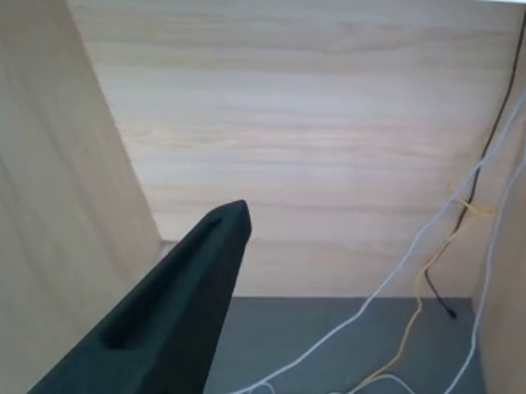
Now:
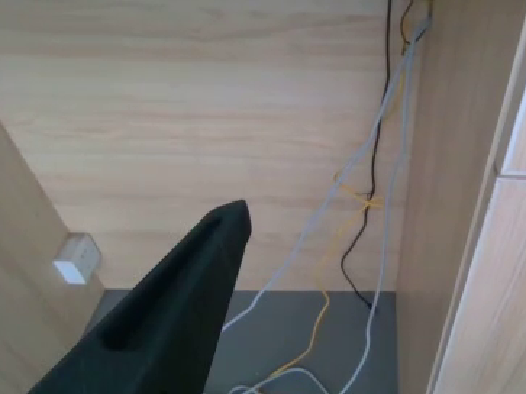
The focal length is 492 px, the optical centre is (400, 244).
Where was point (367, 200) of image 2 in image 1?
[468, 209]
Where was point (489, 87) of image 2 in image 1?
out of view
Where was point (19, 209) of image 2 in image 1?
[130, 219]
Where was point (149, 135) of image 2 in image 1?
[262, 145]
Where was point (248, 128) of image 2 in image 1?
[362, 138]
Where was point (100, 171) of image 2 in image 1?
[205, 181]
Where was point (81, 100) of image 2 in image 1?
[202, 111]
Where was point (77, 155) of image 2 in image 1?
[185, 165]
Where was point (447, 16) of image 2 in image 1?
out of view
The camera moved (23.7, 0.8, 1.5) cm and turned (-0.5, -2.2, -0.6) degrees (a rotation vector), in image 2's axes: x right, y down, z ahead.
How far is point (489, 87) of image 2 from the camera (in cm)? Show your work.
In image 1: out of view, so can't triangulate
Depth by eye ≈ 33.9 cm
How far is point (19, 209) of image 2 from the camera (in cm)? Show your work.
In image 1: (130, 219)
Lens distortion: small
Corrected for the turn = (130, 219) rotated by (0.5, 2.2, 0.6) degrees = (154, 213)
Shift in x = 154 − 19 = 135 px
Pixels from centre = 154 − 400 = -246 px
Depth = (focal length × move right − pixels from centre × move ahead) / shift = (492 × 23.7 − (-246) × 1.5) / 135 = (11660.4 − (-369)) / 135 = 12029.4 / 135 = 89.1 cm
